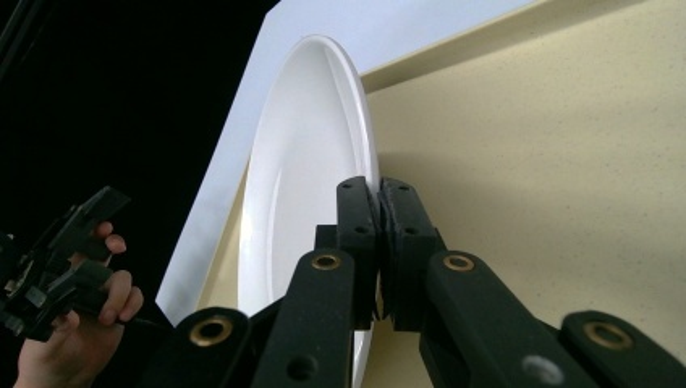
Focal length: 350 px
- What's the distance to the tray located at (x=550, y=162) from the camera position? Tell me briefly.
- Roughly 13.2 cm from the viewpoint.
- Find the depth of the plate located at (x=308, y=178). Tell me briefly.
- Roughly 21.2 cm.
- What's the straight distance from the tray located at (x=550, y=162) over to the plate located at (x=308, y=178)? Tell me briefly.
- It's about 12.7 cm.
- Estimate depth: the surface at (x=44, y=307). Tell me briefly.
- The depth is 25.5 cm.
- the surface at (x=89, y=337) vs the surface at (x=457, y=254), which is further away
Tell me briefly.
- The surface at (x=89, y=337) lies farther out.
- How far away from the viewer does the surface at (x=191, y=99) sit? Tell me briefly.
- Somewhere near 104.5 cm.
